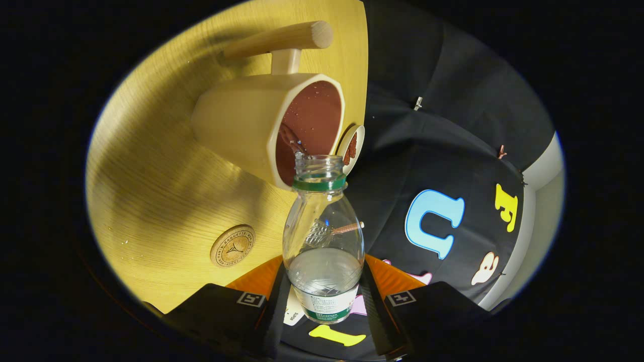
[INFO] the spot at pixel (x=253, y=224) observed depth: 27.6 centimetres
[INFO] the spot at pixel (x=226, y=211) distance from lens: 20.3 centimetres
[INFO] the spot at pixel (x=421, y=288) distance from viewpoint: 6.3 centimetres
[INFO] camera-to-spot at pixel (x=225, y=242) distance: 21.7 centimetres
